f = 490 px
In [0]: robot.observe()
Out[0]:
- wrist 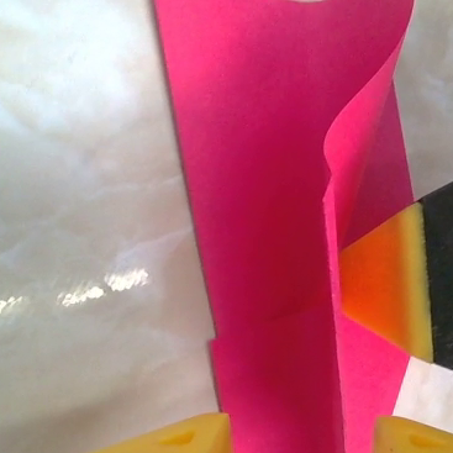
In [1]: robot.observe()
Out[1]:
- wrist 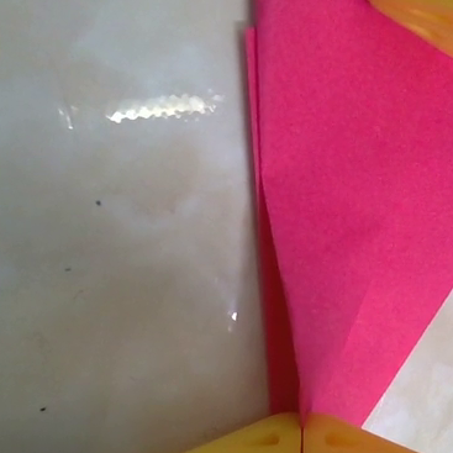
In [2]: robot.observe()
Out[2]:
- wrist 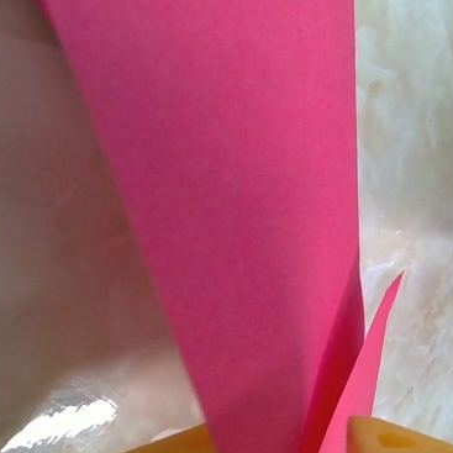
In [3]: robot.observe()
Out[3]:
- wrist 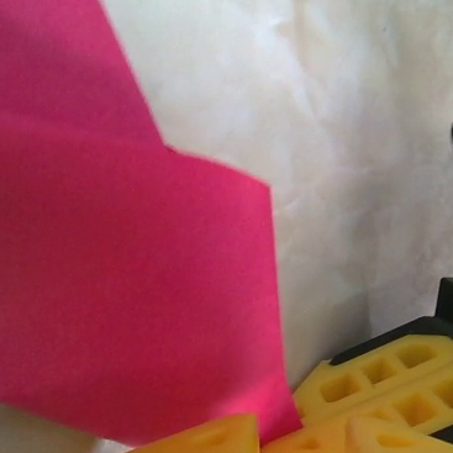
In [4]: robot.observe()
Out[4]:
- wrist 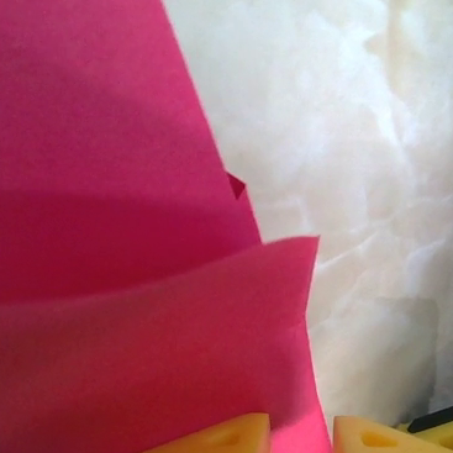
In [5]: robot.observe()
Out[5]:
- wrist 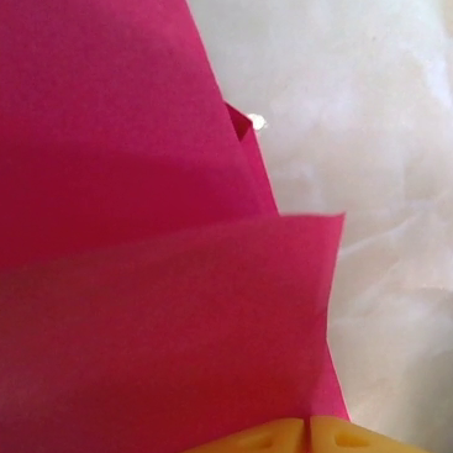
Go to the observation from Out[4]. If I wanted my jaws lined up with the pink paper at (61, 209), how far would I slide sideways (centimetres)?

Left by 2.9 cm.

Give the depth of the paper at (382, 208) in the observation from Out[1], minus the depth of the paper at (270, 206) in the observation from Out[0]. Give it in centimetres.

-3.7 cm.

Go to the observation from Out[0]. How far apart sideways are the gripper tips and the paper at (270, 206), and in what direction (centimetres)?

Left by 0.9 cm.

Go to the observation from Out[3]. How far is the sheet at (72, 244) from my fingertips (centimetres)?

5.5 cm.

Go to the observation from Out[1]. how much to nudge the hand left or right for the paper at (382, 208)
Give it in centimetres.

Right by 1.5 cm.

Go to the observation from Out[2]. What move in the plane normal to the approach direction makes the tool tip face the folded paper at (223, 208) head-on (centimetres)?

Left by 1.6 cm, then up by 3.9 cm.

